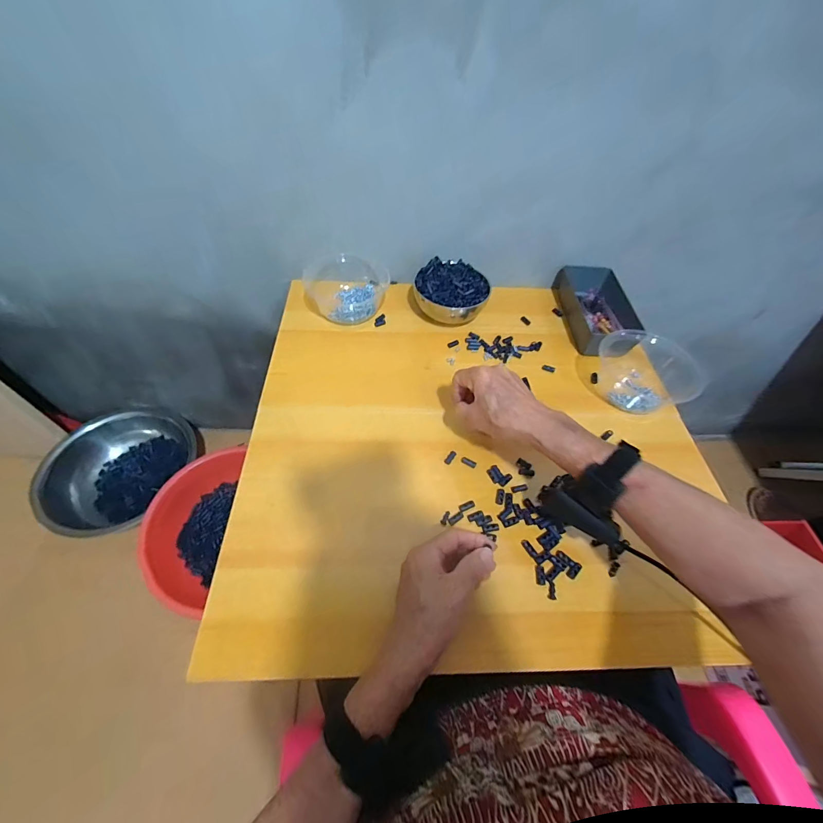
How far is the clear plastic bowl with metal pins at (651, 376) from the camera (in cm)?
55.9
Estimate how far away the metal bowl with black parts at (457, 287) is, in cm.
63.7
